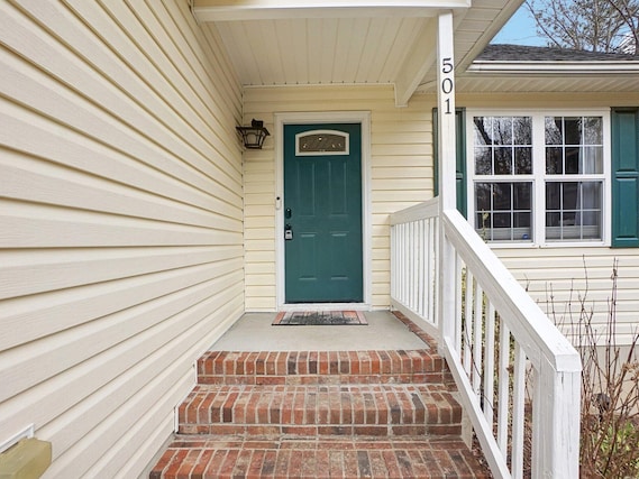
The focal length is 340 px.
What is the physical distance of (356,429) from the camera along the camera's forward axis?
1.73 meters

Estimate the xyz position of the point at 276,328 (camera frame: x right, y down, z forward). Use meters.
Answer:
(-0.34, 0.71, 2.72)

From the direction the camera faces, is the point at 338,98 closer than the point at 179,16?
No

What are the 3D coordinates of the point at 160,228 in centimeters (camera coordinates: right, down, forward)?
(-75, -5, 159)

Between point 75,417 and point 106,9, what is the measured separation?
4.54 feet

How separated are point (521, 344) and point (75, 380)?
1.48 m

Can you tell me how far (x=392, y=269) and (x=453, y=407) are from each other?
1.68 metres

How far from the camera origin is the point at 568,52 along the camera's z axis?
12.3 feet

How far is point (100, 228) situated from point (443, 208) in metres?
1.76

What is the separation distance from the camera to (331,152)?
3.44 m

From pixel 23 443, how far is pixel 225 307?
1806 mm

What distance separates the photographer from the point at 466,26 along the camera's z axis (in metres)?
2.30

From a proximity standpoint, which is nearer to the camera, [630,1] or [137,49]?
[137,49]

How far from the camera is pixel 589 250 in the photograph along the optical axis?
136 inches

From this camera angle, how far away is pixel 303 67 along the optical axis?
120 inches

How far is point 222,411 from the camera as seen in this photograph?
1751 mm

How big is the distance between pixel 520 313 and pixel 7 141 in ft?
5.32

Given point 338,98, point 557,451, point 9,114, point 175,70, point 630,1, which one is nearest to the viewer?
point 9,114

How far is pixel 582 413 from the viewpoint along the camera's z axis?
6.86 feet

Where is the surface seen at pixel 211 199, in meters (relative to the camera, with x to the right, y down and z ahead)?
(-0.75, -0.28, 2.36)

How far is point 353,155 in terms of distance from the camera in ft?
11.3

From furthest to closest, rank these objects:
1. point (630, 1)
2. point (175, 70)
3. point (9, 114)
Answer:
1. point (630, 1)
2. point (175, 70)
3. point (9, 114)

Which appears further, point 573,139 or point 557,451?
point 573,139
